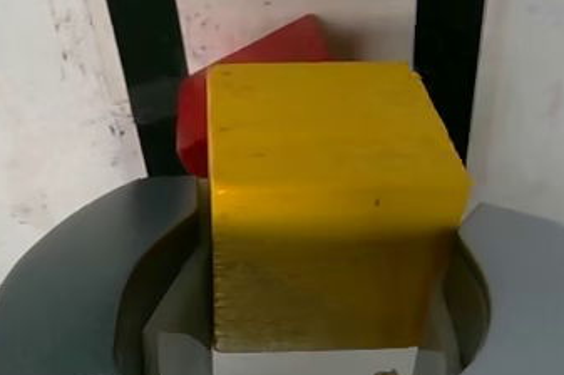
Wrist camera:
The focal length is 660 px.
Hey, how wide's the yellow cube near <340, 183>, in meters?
0.037 m
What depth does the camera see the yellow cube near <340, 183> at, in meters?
0.094 m
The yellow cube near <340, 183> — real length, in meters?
0.053 m
